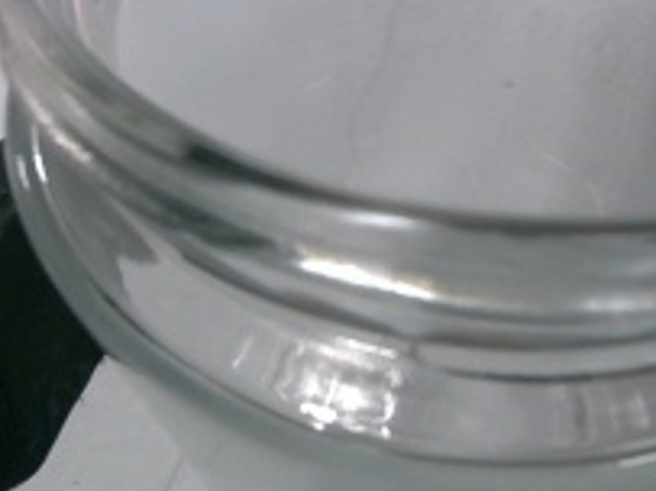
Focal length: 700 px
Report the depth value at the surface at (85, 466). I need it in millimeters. 182 mm.
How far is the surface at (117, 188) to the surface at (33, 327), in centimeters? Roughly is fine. 2 cm.
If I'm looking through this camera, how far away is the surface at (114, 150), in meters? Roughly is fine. 0.09 m.
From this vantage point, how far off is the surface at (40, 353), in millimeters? 86 mm.
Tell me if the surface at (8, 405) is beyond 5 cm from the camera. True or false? True.
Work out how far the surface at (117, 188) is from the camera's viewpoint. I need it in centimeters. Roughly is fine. 9 cm.
